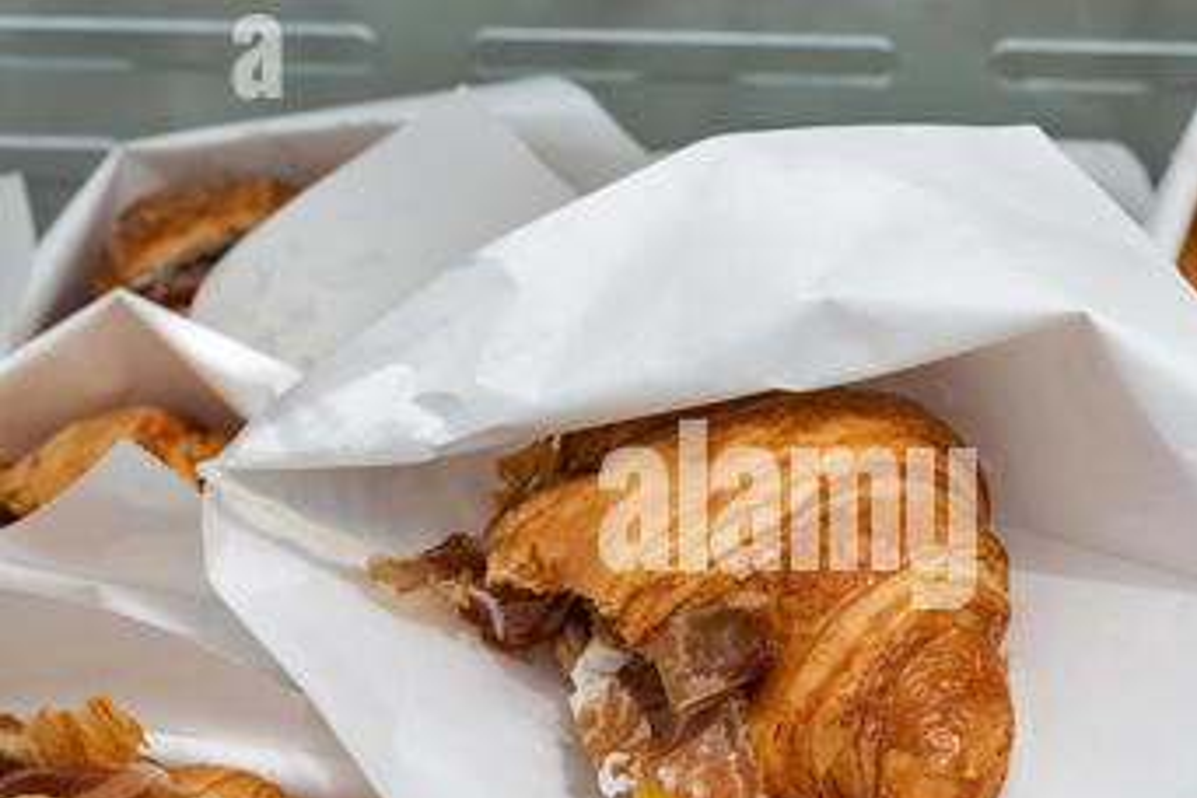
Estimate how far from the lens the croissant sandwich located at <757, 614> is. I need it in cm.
50.9 cm

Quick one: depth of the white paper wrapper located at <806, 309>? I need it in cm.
50.3 cm

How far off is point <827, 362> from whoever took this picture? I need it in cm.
50.8 cm

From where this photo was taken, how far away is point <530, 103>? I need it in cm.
66.4 cm

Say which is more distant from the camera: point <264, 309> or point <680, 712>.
point <264, 309>

